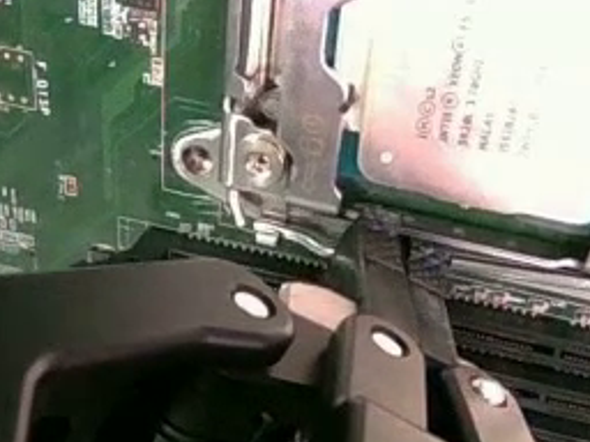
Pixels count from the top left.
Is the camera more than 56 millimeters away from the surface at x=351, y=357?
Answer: yep
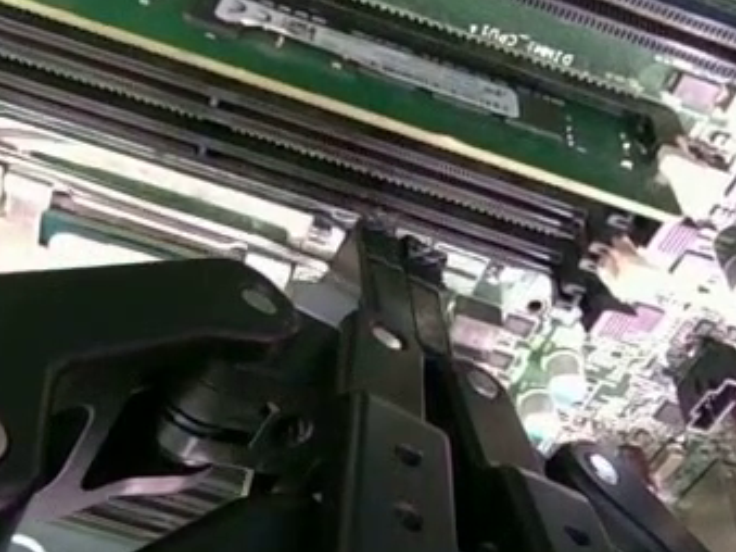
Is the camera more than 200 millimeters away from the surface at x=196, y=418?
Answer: nope
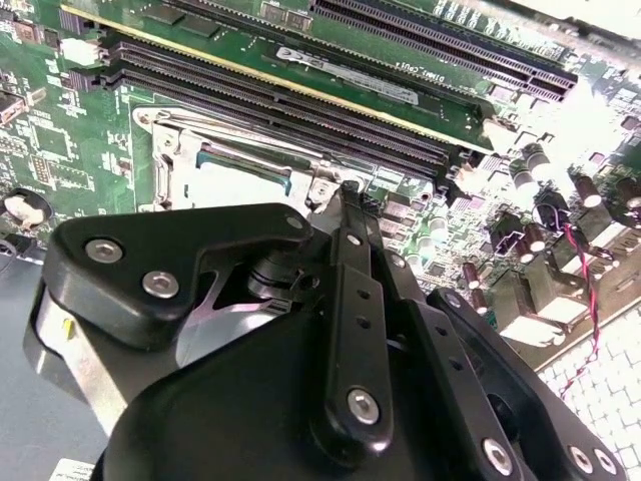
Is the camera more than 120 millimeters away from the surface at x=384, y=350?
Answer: nope
